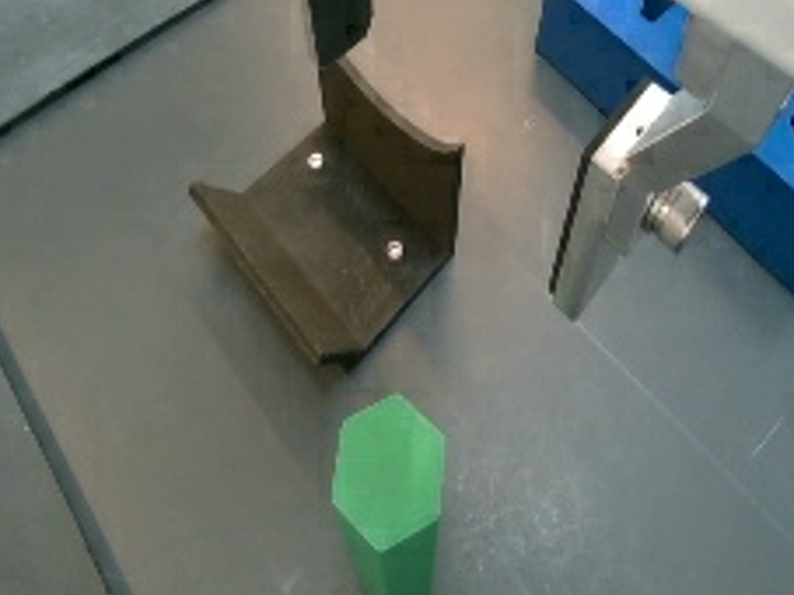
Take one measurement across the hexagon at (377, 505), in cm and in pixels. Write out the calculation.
Actual size ~ 3.3 cm
Endpoints: (337, 505), (438, 505)
Size in the image = 438 - 337 = 101 px
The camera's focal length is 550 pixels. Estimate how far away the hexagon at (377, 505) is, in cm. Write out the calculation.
Distance = focal length * actual size / size in the image = 550 * 3.3 / 101 = 18.0 cm
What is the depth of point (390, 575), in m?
0.198
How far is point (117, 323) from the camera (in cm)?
32.1
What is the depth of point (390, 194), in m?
0.356
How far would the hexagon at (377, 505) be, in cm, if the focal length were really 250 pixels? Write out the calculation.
Distance = focal length * actual size / size in the image = 250 * 3.3 / 101 = 8.2 cm
